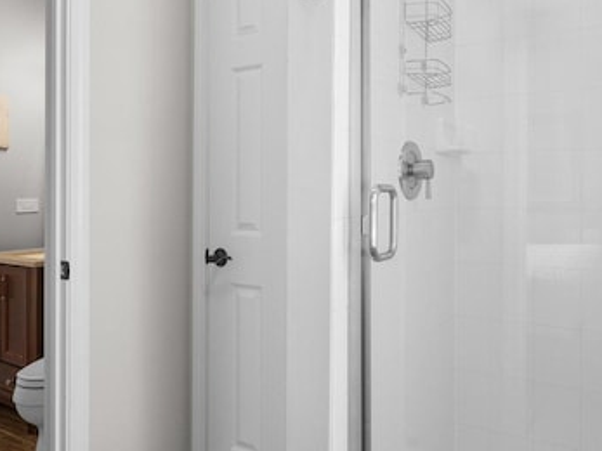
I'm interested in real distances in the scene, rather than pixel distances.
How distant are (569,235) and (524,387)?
17.1 inches

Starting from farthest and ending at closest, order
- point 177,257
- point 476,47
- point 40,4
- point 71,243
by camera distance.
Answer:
point 40,4 → point 177,257 → point 71,243 → point 476,47

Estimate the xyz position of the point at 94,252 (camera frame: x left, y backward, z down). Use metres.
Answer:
(0.63, -1.77, 0.08)

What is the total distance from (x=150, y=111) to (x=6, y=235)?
6.47ft

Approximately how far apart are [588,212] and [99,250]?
4.81 feet

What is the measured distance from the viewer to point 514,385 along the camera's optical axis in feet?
4.56

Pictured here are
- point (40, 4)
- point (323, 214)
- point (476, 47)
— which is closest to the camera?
point (323, 214)

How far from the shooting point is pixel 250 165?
1.91m

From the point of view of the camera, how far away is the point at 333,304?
3.58ft

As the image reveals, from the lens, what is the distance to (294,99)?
1.11 m

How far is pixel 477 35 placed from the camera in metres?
1.31

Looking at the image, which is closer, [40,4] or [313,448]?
[313,448]

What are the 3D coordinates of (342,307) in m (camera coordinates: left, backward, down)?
(-0.09, -1.12, 0.17)

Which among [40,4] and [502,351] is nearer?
[502,351]

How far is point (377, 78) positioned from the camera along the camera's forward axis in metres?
1.15

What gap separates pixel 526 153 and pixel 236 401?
4.43 feet

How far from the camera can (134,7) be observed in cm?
182

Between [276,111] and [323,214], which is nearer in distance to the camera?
[323,214]

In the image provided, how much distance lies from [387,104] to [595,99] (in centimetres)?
54

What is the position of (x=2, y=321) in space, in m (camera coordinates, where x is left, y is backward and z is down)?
(1.47, -2.95, 0.47)

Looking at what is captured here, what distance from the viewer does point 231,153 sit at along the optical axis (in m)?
1.96

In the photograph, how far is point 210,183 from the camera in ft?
6.68

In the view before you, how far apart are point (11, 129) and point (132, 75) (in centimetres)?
196
